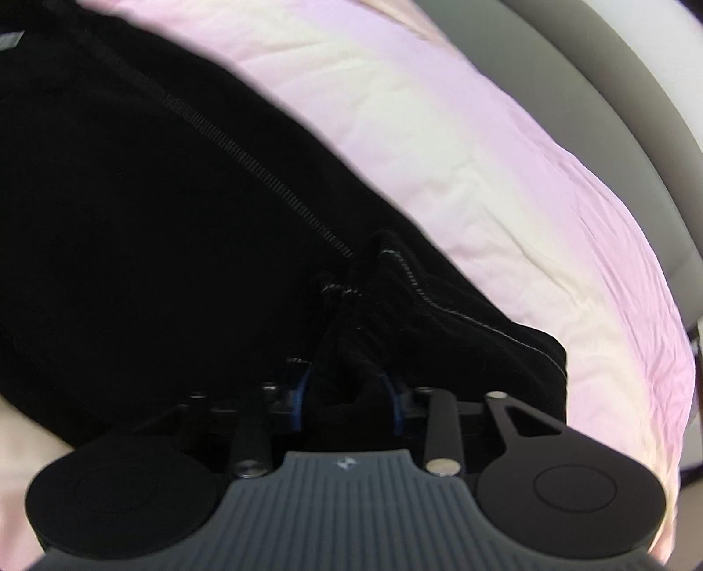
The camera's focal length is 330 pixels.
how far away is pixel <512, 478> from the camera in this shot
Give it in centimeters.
About 5.1 cm
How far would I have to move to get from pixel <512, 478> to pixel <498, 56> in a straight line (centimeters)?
About 98.4 cm
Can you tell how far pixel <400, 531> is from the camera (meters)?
About 0.041 m
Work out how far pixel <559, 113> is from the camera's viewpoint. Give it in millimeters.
About 642 mm
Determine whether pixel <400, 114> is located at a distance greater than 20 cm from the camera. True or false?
True
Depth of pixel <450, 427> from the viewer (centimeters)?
About 7.2 cm
